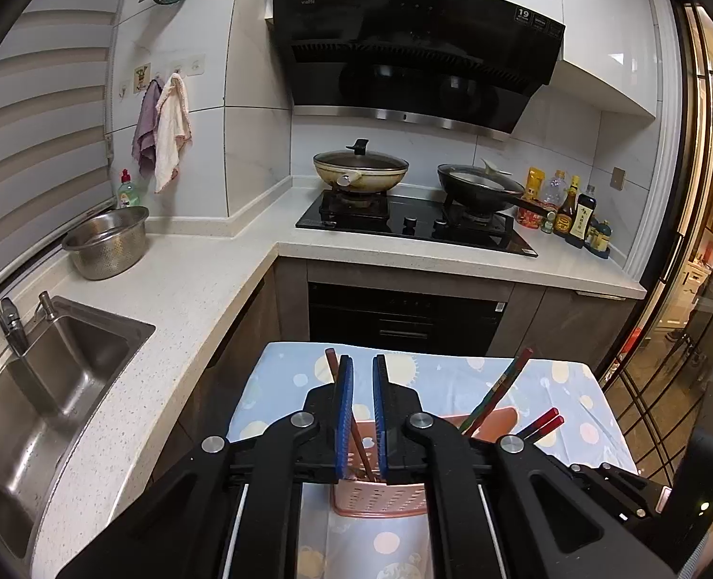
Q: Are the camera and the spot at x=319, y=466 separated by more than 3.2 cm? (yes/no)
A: Yes
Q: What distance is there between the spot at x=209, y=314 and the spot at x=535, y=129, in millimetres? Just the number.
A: 1391
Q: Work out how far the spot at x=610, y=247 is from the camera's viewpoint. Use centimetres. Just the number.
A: 90.6
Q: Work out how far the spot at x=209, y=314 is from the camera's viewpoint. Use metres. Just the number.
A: 0.473
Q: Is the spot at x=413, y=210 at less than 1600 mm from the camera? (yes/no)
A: Yes
